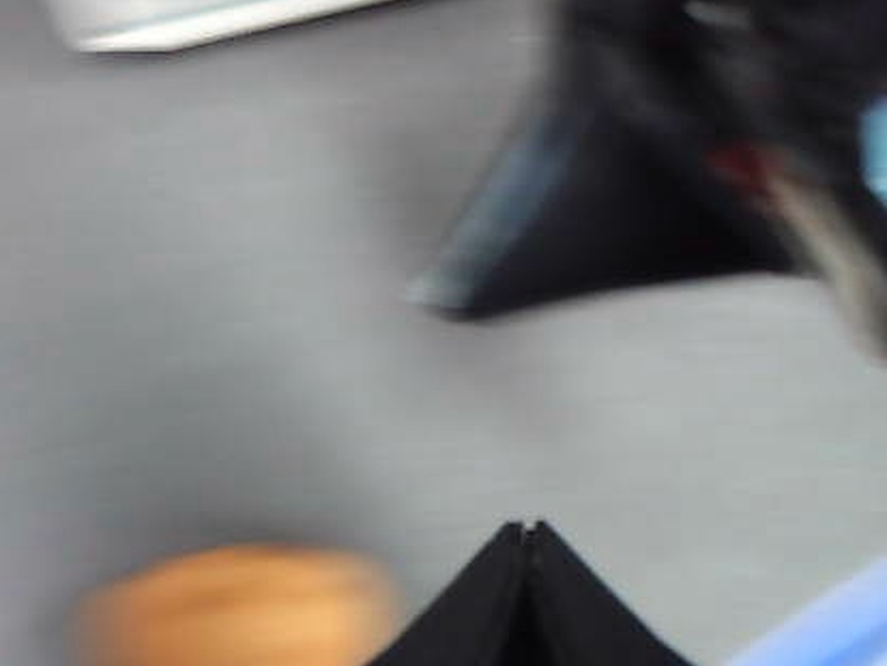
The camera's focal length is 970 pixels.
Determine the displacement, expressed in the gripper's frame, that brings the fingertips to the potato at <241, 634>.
Left by 10.4 centimetres, then down by 14.7 centimetres, then forward by 19.2 centimetres.
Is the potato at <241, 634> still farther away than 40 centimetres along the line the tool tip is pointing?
Nope.
